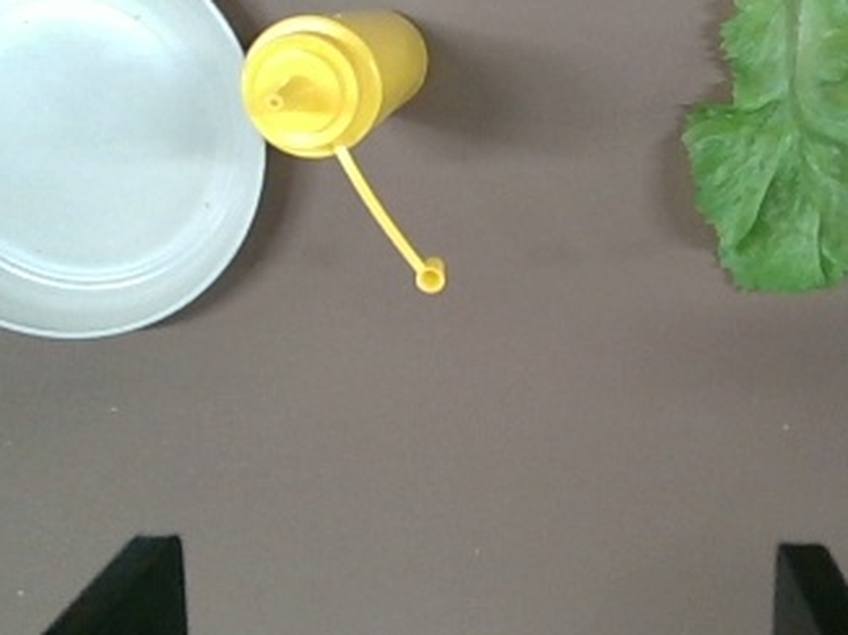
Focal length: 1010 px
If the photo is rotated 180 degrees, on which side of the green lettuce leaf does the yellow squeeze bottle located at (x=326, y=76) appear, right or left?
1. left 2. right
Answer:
2.
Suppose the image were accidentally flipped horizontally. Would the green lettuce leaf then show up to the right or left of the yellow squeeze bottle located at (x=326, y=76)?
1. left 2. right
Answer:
1.
